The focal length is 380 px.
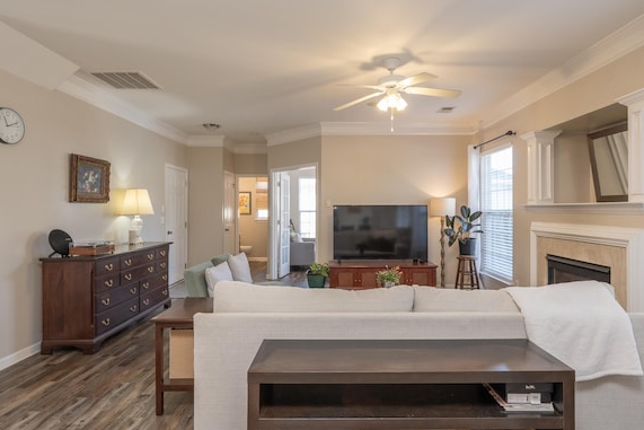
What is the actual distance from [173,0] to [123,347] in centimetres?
310

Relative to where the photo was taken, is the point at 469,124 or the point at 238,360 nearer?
the point at 238,360

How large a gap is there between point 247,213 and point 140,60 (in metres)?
6.65

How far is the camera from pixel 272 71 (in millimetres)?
3712

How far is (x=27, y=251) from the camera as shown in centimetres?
347

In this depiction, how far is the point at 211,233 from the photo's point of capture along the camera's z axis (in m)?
6.98

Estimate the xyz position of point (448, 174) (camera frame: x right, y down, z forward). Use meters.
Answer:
(2.03, -0.65, 5.94)

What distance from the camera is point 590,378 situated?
1.78 meters

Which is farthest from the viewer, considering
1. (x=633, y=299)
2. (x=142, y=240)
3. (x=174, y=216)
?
(x=174, y=216)

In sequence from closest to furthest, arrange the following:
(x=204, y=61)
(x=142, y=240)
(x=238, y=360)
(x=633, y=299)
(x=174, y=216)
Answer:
1. (x=238, y=360)
2. (x=633, y=299)
3. (x=204, y=61)
4. (x=142, y=240)
5. (x=174, y=216)

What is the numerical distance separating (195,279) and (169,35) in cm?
193

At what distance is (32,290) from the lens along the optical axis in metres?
3.52

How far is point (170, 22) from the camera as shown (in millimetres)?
2762

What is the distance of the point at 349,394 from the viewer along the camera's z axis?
163cm

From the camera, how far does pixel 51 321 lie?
3548 mm

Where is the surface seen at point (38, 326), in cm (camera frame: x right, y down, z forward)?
(-260, 103, 360)

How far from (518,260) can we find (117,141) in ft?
17.1

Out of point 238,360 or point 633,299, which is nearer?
point 238,360

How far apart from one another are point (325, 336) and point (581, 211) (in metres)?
2.80

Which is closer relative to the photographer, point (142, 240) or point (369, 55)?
point (369, 55)

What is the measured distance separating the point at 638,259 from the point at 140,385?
3822mm

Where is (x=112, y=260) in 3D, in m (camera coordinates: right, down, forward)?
(-2.07, 0.44, 3.83)

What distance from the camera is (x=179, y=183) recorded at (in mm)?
6688
